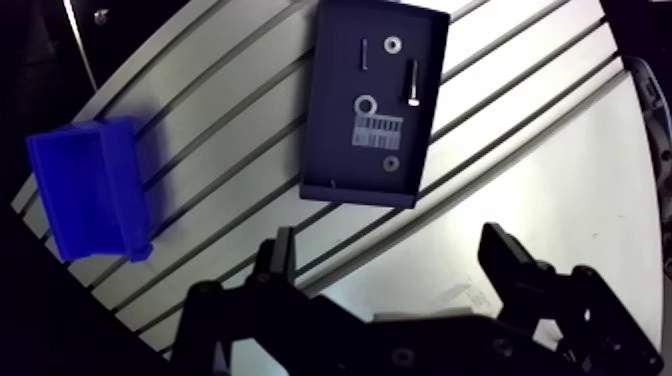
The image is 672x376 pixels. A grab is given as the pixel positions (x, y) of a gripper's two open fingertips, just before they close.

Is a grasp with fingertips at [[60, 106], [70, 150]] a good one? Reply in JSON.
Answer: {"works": true}

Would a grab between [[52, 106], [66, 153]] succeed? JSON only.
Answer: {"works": true}

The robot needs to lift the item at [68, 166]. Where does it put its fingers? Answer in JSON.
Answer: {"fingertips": [[111, 203], [153, 209]]}

